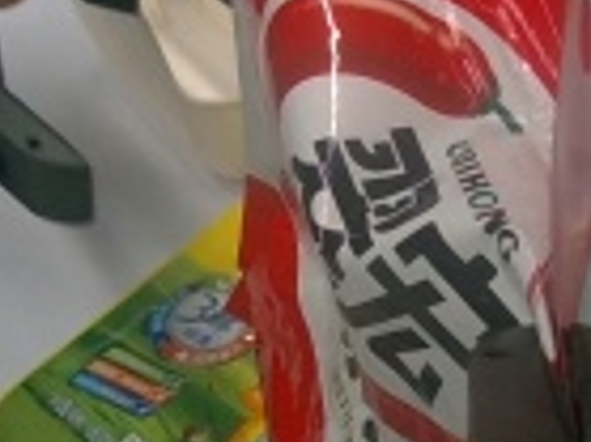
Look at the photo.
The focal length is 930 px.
* **lens-to-foil at pixel (414,142) distance (meters):** 0.129
* **direct distance the foil at pixel (414,142)–the surface at (248,376) (meters):** 0.198
* **d(the surface at (95,57), the surface at (235,333)) (meters):** 0.196
* **deeper object, the surface at (248,376) vs the surface at (36,320):** surface at (36,320)
* **farther from camera (the surface at (346,248) vs the surface at (95,57)):** surface at (95,57)
* **camera-to-surface at (533,388) distance (meters):** 0.091
